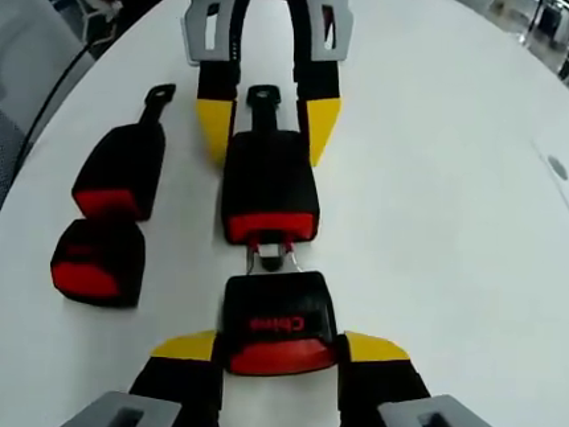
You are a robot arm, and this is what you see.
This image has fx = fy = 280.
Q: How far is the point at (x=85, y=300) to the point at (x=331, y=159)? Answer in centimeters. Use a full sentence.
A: Taking depth into account, the point at (x=85, y=300) and the point at (x=331, y=159) are 19.2 cm apart.
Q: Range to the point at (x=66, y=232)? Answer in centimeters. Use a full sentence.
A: Along the camera's viewing axis, the point at (x=66, y=232) is 12.7 cm out.
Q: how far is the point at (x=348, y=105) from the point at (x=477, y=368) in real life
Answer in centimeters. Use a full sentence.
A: The Euclidean distance from the point at (x=477, y=368) to the point at (x=348, y=105) measures 24.1 cm.
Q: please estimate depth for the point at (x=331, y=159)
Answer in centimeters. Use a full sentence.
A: The camera is separated from the point at (x=331, y=159) by 20.6 cm.
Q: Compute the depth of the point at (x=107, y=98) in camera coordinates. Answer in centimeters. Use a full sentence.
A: From the viewpoint of this photo, the point at (x=107, y=98) is 24.2 cm away.
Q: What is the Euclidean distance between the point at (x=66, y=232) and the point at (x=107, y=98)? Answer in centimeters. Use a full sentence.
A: A string stretched from the point at (x=66, y=232) to the point at (x=107, y=98) would measure 19.0 cm.
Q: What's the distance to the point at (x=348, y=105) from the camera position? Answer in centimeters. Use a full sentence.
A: The point at (x=348, y=105) has a depth from the camera of 24.5 cm.
